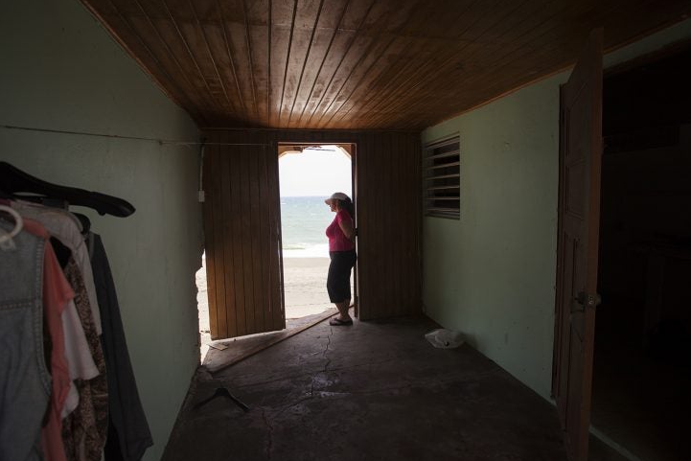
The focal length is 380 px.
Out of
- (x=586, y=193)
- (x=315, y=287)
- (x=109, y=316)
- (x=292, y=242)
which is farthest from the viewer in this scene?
(x=292, y=242)

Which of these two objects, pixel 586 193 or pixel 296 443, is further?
pixel 296 443

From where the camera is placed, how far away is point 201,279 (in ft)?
25.5

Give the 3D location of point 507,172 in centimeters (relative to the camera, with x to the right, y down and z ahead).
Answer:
(140, -51, 324)

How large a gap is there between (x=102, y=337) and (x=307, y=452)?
1.78 metres

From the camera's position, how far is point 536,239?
2.92m

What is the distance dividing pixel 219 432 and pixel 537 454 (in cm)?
211

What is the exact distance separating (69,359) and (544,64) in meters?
2.88

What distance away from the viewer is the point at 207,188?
13.9 ft

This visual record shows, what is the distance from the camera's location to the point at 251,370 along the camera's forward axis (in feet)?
11.9

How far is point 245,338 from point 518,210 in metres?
3.26

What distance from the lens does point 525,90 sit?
2.94 m

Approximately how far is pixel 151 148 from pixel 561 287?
2.95 m

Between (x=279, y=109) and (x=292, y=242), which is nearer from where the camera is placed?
(x=279, y=109)

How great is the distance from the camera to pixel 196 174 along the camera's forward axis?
4.02 metres

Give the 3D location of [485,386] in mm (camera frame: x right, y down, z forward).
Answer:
(1179, 1314, 3167)

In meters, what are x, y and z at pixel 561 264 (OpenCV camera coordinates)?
(1.53, 0.24, 2.66)

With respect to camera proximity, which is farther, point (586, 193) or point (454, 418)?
point (454, 418)

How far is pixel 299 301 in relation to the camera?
20.4 feet

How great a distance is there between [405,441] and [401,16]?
2537 millimetres

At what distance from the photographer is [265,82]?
2690 millimetres

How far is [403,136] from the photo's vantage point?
15.8ft

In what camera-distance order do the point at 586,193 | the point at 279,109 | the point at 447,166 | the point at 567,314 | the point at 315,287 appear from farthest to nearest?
the point at 315,287
the point at 447,166
the point at 279,109
the point at 567,314
the point at 586,193
